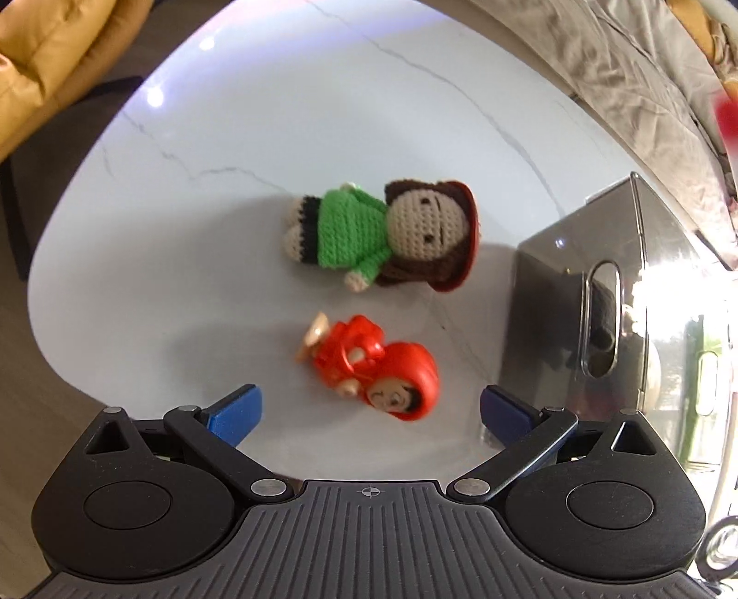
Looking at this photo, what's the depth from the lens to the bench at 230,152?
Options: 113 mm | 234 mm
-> 234 mm
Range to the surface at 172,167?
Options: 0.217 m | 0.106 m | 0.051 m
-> 0.217 m
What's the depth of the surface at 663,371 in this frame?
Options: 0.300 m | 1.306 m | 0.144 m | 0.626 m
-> 0.144 m
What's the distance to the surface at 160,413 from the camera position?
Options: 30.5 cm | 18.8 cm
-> 18.8 cm
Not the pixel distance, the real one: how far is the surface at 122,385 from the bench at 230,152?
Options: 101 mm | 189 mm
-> 189 mm
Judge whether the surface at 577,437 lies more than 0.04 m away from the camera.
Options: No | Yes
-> Yes
